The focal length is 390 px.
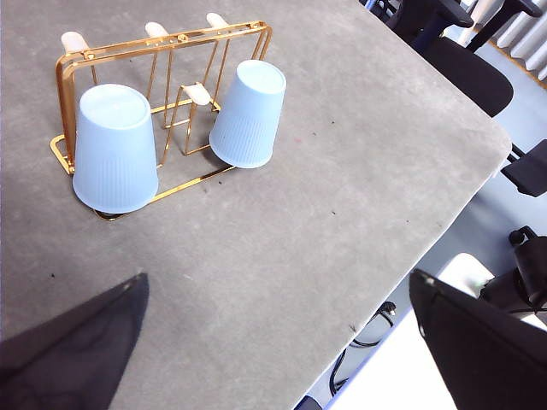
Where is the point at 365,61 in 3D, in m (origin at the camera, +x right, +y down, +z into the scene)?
(0.174, -0.293, 0.795)

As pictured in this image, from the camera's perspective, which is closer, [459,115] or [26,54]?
[26,54]

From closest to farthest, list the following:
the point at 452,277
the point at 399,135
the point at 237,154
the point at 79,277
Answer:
1. the point at 79,277
2. the point at 237,154
3. the point at 452,277
4. the point at 399,135

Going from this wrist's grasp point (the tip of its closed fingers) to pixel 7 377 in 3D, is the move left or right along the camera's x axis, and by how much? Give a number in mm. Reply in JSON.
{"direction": "left", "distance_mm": 50}

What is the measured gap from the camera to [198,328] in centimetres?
40.5

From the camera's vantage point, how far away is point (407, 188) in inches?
24.78

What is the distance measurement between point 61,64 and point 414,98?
0.652 metres

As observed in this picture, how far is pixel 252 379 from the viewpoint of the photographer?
0.396m

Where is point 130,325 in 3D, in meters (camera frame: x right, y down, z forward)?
(-0.044, 0.036, 0.116)

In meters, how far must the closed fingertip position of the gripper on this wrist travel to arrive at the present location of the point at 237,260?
0.335

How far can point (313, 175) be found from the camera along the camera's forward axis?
0.578 m

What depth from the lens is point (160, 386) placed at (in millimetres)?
365

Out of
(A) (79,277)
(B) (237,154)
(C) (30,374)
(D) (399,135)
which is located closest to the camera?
(C) (30,374)

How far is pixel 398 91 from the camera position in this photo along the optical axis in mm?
775

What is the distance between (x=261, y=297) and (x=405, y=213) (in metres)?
0.277

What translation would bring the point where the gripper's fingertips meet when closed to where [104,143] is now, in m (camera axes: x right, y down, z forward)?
(-0.150, -0.080, 0.202)

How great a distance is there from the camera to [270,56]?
699 millimetres

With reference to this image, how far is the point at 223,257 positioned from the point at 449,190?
1.376 feet

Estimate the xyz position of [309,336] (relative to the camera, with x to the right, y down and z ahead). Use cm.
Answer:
(3.4, 14.9, 44.0)

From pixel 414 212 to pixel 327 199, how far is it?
0.147m

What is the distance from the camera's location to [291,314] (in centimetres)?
44.7

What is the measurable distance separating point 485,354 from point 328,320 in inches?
14.91

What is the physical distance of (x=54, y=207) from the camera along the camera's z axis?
42.4 cm

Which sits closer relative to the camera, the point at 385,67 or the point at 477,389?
the point at 477,389

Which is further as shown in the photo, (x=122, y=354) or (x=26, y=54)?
(x=26, y=54)

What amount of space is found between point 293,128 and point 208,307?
323 mm

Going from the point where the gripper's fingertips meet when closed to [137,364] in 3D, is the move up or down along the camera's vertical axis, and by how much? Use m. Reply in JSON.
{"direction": "down", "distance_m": 0.123}
